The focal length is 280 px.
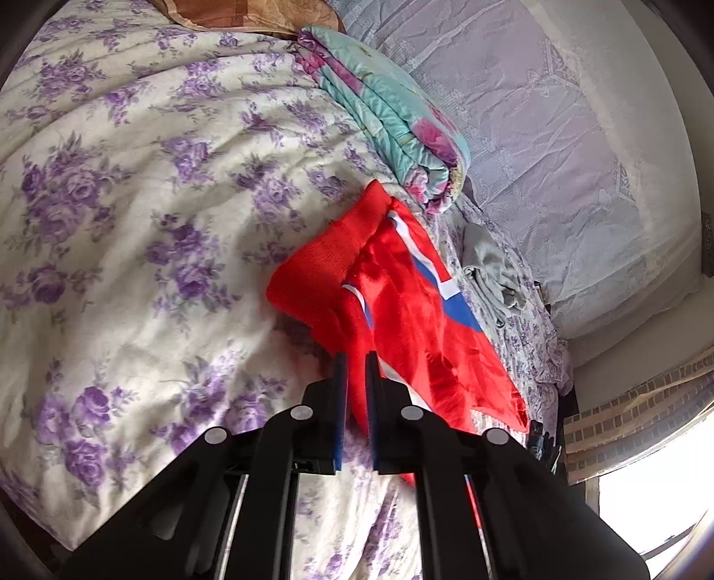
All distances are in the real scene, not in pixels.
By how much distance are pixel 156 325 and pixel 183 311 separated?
17 millimetres

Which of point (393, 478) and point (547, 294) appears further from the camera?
point (547, 294)

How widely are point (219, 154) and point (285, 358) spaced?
0.153 metres

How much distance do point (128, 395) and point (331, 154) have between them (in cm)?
31.0

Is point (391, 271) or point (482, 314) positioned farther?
point (482, 314)

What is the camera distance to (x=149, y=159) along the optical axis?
0.386ft

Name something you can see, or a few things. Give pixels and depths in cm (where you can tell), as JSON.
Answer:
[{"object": "folded teal quilt", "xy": [392, 116], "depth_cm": 39.5}, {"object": "pale lace-patterned headboard covering", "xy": [557, 156]}, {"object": "crumpled grey garment", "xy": [490, 272], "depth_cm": 59.3}, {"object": "ribbed red cuff", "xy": [321, 259], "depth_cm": 19.5}, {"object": "floral bedspread", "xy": [134, 223], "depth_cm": 10.3}, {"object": "red pants", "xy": [401, 321], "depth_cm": 23.1}]

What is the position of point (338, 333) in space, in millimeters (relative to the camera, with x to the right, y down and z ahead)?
(-10, 24, 163)

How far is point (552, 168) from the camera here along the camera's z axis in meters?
0.628

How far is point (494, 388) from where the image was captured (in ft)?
1.374

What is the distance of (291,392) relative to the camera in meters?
0.147

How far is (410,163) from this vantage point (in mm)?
423

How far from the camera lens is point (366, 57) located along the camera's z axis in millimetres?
373

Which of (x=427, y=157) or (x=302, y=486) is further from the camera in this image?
(x=427, y=157)

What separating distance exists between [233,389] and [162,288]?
0.061 metres

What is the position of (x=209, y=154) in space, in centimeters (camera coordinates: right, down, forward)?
(-10.5, -10.0, 16.0)

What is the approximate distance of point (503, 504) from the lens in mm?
43

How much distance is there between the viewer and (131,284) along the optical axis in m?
0.095
